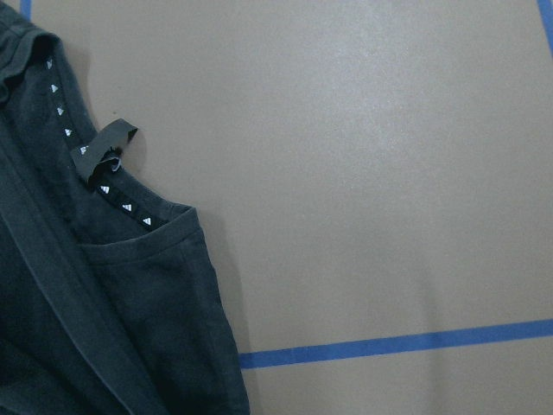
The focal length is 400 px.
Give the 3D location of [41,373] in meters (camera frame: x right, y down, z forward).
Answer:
(-0.151, 0.106, 0.253)

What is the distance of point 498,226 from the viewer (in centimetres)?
26.0

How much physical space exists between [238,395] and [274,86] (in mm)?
210

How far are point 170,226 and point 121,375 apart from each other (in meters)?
0.094

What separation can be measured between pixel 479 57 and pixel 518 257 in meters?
0.142

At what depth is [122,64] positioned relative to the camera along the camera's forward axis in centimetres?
30.9

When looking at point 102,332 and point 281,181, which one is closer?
point 102,332

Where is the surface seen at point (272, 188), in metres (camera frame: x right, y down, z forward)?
(-0.004, -0.012, 0.278)

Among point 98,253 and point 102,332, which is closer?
point 102,332

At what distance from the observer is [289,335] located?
0.256m

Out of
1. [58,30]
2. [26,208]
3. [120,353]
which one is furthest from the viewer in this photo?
[58,30]

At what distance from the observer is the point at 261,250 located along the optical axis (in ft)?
0.884

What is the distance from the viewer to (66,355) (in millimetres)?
253

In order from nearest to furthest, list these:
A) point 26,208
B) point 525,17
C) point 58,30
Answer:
point 26,208, point 525,17, point 58,30

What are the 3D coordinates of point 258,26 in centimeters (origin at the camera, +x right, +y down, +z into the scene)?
(-1.4, -13.8, 30.6)

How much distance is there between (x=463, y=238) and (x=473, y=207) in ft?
0.071

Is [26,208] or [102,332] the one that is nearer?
[102,332]

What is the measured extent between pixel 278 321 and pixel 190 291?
0.060m

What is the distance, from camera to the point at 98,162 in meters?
0.285

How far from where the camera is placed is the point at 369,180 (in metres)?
0.274

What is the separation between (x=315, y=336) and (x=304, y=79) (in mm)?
181

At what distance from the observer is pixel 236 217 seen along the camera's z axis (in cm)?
27.6

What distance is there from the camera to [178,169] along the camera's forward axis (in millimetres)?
287
